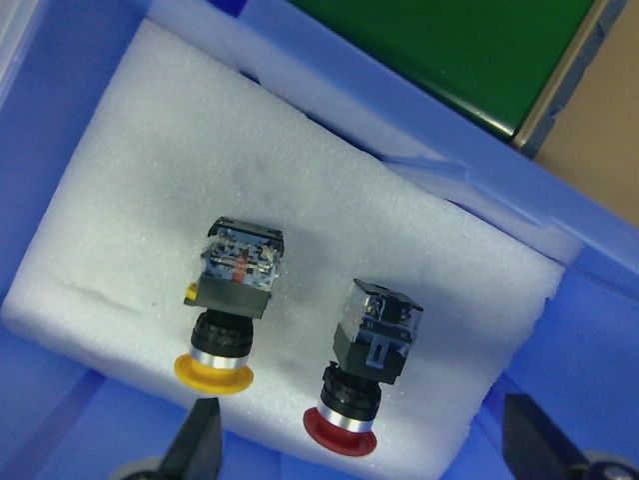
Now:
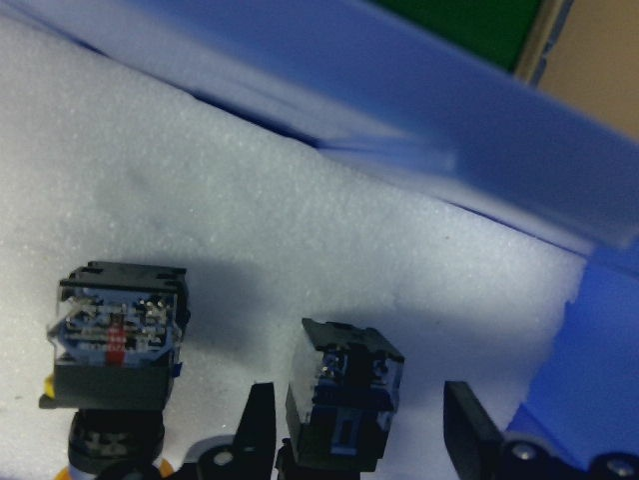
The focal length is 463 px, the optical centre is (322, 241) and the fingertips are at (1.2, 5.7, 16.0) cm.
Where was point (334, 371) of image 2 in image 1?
[375, 310]
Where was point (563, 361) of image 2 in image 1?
[541, 342]
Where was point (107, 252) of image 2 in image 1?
[232, 212]
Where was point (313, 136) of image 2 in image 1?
[379, 152]
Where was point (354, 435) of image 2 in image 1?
[383, 356]
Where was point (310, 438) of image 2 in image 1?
[353, 352]
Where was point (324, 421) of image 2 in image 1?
[365, 342]
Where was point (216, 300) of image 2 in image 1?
[296, 256]
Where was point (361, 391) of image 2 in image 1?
[392, 326]
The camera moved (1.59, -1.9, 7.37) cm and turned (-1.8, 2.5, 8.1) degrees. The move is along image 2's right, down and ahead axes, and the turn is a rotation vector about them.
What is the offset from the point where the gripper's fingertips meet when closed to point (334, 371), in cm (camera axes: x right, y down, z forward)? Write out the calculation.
Match in image 1: (375, 310)
Lens distortion: small
Without the rotation = (375, 310) rotated by (1.8, -2.5, -8.1) degrees = (363, 288)
Disparity in y = 288 - 371 = -83 px
Pixels from centre = 288 - 241 = 47 px
Depth = (focal length · move down - pixels from centre · move ahead) / disparity = (463 · (-1.9) - 47 · 7.37) / (-83) = (-879.7 - 346.39) / (-83) = -1226.09 / (-83) = 14.8 cm
Right of the camera = (x - centre x) · depth / focal length = (334 - 322) · 14.8 / 463 = 0.4 cm
Down from the camera = (y - centre y) · depth / focal length = (371 - 241) · 14.8 / 463 = 4.2 cm
From the fingertips = (right, down, depth) - fingertips = (0.4, 4.2, 14.8) - (1.2, 5.7, 16.0) = (-0.8, -1.5, -1.2) cm
Is that point where the fingertips would close? maybe
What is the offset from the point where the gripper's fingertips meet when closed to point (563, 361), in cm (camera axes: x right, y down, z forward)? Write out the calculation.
Match in image 1: (541, 342)
Lens distortion: small
Without the rotation = (541, 342) rotated by (1.8, -2.5, -8.1) degrees = (526, 295)
Disparity in y = 295 - 361 = -66 px
Pixels from centre = 295 - 241 = 54 px
Depth = (focal length · move down - pixels from centre · move ahead) / disparity = (463 · (-1.9) - 54 · 7.37) / (-66) = (-879.7 - 397.98) / (-66) = -1277.68 / (-66) = 19.4 cm
Right of the camera = (x - centre x) · depth / focal length = (563 - 322) · 19.4 / 463 = 10.1 cm
Down from the camera = (y - centre y) · depth / focal length = (361 - 241) · 19.4 / 463 = 5.0 cm
From the fingertips = (right, down, depth) - fingertips = (10.1, 5.0, 19.4) - (1.2, 5.7, 16.0) = (8.9, -0.7, 3.4) cm
Is that point where the fingertips would close? no
